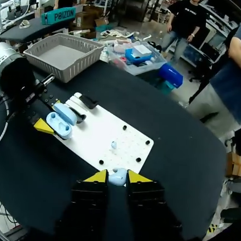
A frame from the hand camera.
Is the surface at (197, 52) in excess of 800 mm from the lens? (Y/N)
Y
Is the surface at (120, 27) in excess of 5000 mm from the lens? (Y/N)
N
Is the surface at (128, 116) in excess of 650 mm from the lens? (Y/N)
N
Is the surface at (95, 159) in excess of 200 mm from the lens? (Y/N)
Y
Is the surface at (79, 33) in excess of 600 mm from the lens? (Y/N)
Y
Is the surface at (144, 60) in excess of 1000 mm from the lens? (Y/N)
N
